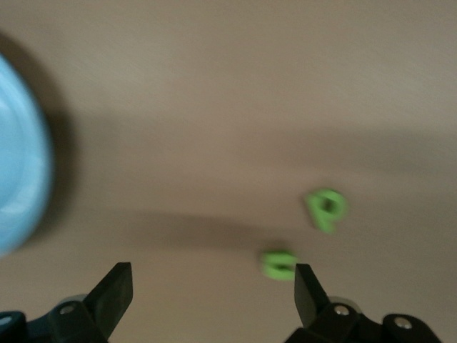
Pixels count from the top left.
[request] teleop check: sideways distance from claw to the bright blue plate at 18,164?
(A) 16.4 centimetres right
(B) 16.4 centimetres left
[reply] B
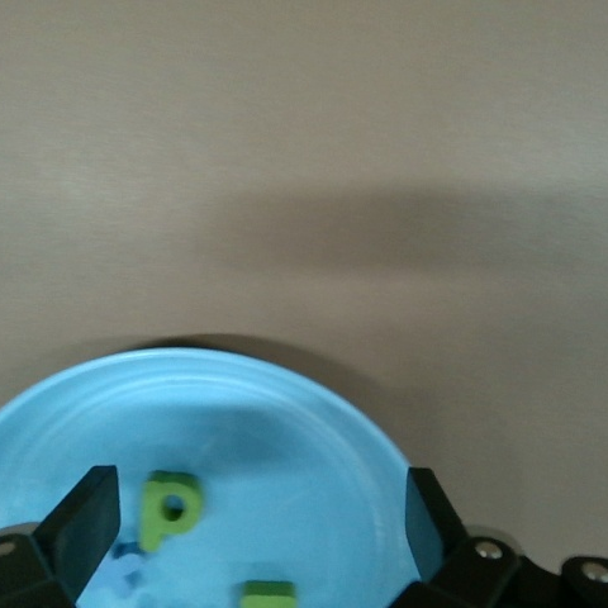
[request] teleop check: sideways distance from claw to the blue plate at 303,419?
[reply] 1.4 centimetres right
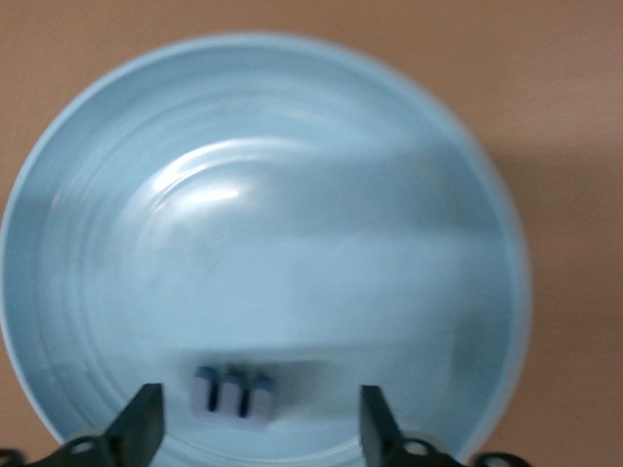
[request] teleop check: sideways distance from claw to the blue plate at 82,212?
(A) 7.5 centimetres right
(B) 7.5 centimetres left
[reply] B
